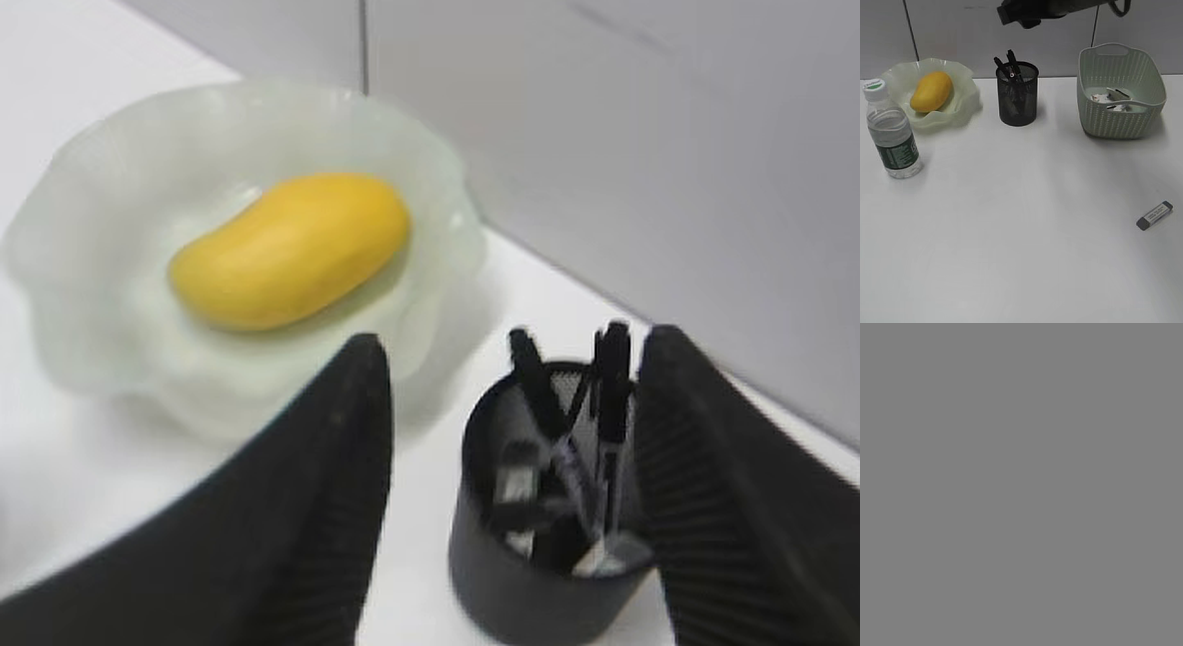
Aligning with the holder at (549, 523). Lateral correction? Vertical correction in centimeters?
In its own frame, the gripper should go toward the holder at (549, 523) by 1.1 centimeters to the right and 12.0 centimeters down.
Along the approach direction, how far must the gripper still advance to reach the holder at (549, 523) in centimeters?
Projected onto the approach axis, the distance from the fingertips to the holder at (549, 523) comes to 9.3 centimeters.
